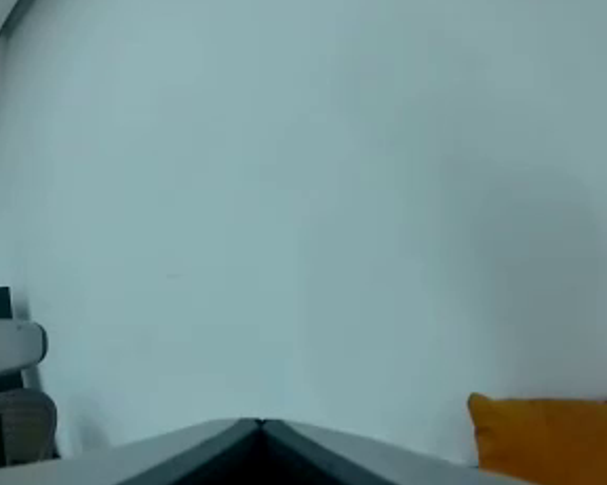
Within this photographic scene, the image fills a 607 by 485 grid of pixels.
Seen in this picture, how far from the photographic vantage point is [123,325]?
0.798 meters

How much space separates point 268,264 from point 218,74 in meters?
0.432

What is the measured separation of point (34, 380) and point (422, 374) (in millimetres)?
1721

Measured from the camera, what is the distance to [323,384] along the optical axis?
546 mm

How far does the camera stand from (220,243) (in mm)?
643

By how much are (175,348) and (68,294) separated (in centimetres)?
58.5

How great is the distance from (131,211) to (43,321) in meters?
0.828

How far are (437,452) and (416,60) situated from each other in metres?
0.635

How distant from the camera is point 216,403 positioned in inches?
25.70

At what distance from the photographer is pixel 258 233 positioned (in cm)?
60.4

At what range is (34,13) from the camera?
1195 mm

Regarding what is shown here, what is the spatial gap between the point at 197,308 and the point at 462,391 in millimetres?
541

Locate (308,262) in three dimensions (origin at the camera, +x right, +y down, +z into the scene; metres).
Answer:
(0.010, 0.035, 0.561)

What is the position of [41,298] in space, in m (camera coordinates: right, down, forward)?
(-1.103, 0.227, 1.074)

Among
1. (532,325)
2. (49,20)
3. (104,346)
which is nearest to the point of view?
(532,325)

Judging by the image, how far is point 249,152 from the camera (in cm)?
61.3

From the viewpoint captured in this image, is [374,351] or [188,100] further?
[188,100]

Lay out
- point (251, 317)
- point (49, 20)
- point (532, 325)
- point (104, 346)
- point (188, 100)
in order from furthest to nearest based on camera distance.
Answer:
point (49, 20) → point (104, 346) → point (188, 100) → point (251, 317) → point (532, 325)

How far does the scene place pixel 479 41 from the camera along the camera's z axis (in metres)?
0.434

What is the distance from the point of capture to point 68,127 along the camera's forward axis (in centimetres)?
93.7

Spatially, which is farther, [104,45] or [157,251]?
[104,45]

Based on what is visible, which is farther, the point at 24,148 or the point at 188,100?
the point at 24,148

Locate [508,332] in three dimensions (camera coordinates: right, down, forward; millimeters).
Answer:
(302, 125, 423)
